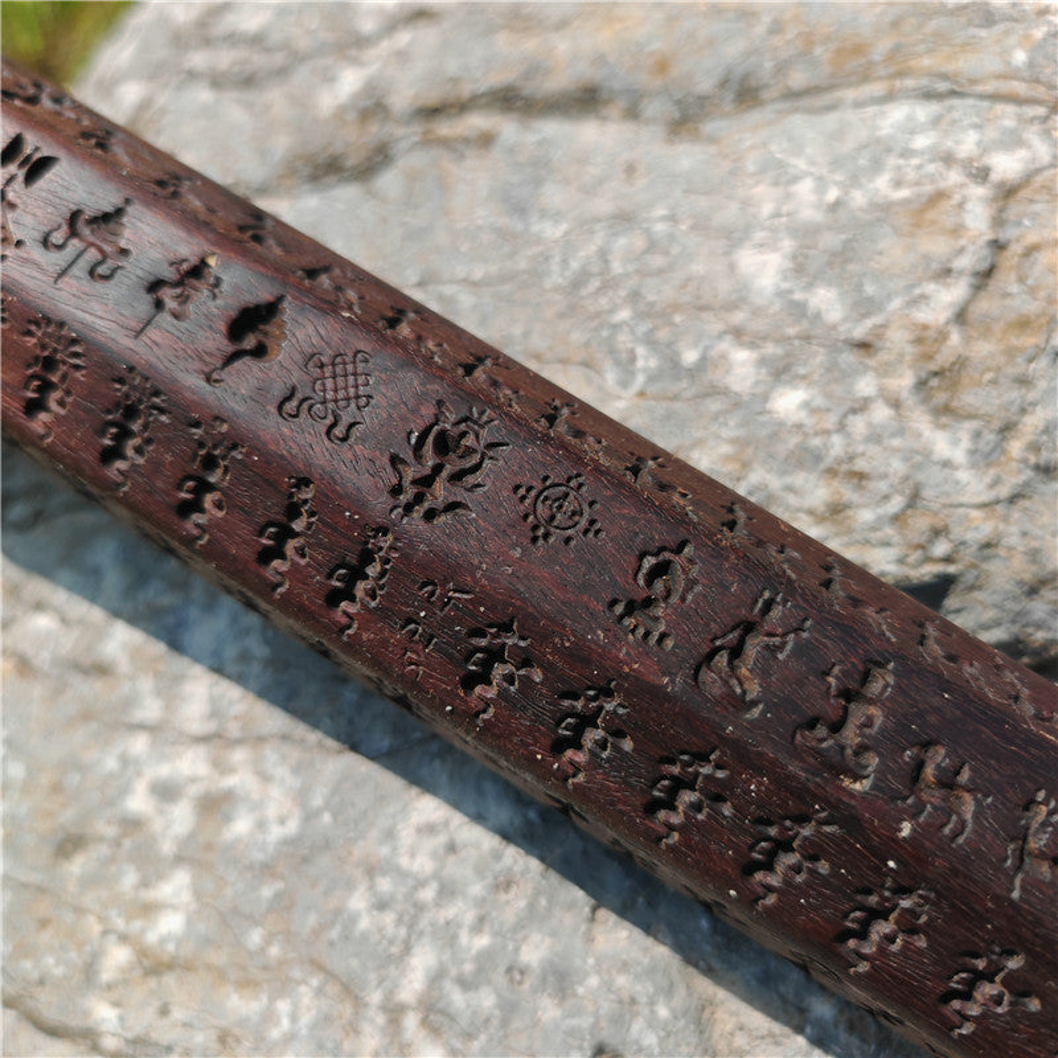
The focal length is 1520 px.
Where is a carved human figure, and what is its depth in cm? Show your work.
Location: (851, 721)
Opposite edges: (849, 784), (870, 660)
Span in the image = √((870 − 849)² + (784 − 660)²) = 126 px
Real span ≈ 1.0 cm
Distance from the camera = focal length × real span / span in the image = 1520 × 1.0 / 126 = 12.1 cm
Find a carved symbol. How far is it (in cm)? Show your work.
Location: (747, 648)
Opposite edges: (705, 688), (786, 601)
Span in the image = √((786 − 705)² + (688 − 601)²) = 119 px
Real span ≈ 1.0 cm
Distance from the camera = focal length × real span / span in the image = 1520 × 1.0 / 119 = 12.8 cm
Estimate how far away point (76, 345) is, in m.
0.135
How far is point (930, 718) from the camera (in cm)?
12.7
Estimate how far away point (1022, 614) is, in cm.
14.9
